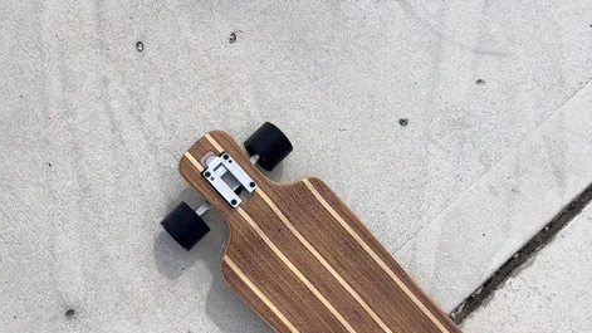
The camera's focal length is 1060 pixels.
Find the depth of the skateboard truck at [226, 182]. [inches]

68.8 inches

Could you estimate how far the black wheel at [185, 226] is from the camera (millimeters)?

1736 millimeters

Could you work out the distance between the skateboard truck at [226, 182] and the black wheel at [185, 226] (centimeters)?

10.0 centimeters

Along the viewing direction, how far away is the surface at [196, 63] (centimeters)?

183.9 centimeters

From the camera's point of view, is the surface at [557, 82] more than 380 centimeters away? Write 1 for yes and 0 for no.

0

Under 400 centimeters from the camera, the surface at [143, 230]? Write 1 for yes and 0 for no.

1

